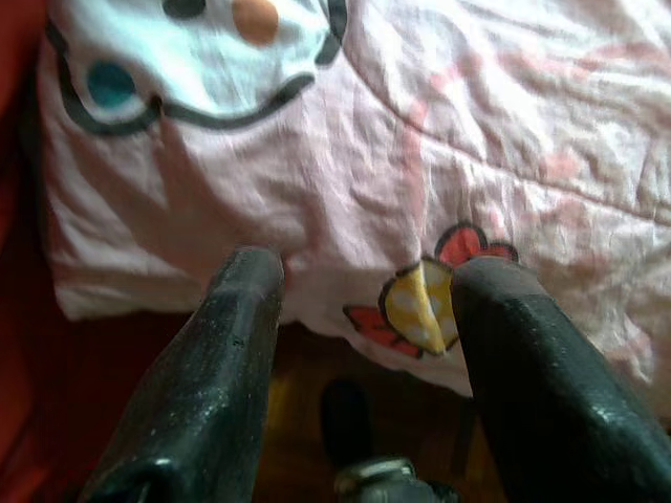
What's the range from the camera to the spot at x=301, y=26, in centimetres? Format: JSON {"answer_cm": 24.0}
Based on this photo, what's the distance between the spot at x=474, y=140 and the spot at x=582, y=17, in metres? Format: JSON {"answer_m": 0.102}
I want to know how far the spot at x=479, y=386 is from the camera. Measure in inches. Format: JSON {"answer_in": 3.3}
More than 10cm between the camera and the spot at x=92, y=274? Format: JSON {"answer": true}
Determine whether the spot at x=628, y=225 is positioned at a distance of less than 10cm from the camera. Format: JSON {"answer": false}
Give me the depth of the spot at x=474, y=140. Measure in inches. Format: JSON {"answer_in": 9.2}
